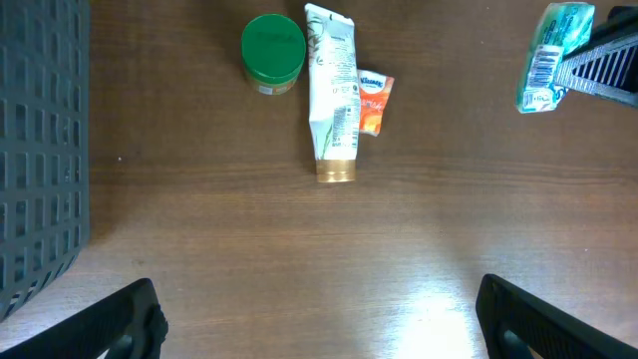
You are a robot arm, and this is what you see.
<question>Need to know: does aligning with the packet seen at (375, 83) require a leftward move of the jaws? Reply YES or NO.</question>
<answer>NO</answer>
<question>Determine whether the green-lidded jar is positioned to the right of the gripper in the frame. Reply YES or NO.</question>
<answer>NO</answer>
<question>If the gripper moves 10 cm in the direction it points, is it still short of the packet seen at (375, 83), or not? Reply YES or NO.</question>
<answer>YES</answer>
<question>In the gripper frame, how far must I translate up or down so I'm aligned with the packet seen at (375, 83), in centimetres?</question>
<answer>up: 0.3 cm</answer>
